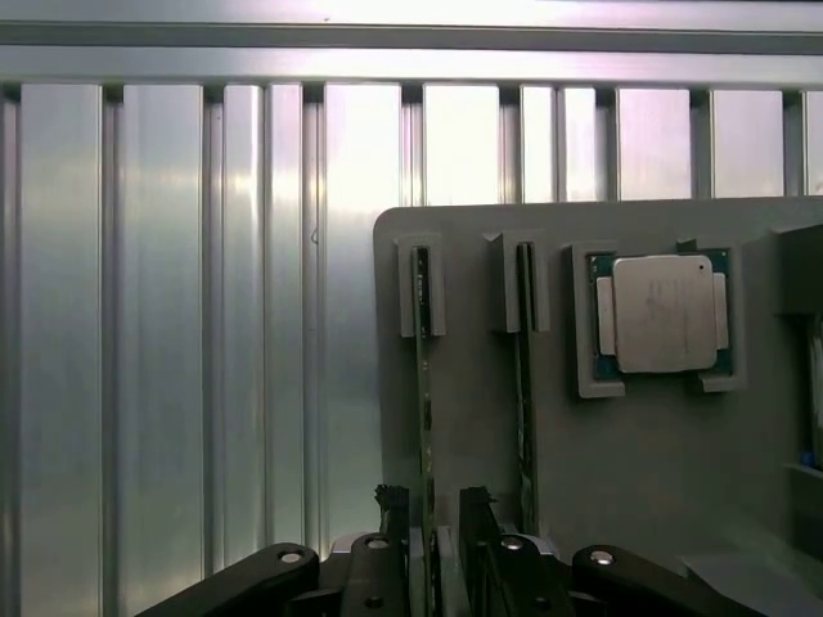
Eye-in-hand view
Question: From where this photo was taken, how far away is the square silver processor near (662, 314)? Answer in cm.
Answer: 18.4 centimetres

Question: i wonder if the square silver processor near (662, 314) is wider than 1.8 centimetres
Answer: yes

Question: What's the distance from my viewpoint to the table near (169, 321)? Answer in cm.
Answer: 19.7 centimetres

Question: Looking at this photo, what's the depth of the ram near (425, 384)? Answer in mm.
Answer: 182 millimetres

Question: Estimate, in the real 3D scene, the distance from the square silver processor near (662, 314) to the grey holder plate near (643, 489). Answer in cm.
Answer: 6.9 centimetres

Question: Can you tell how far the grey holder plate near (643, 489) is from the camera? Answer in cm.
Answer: 19.6 centimetres

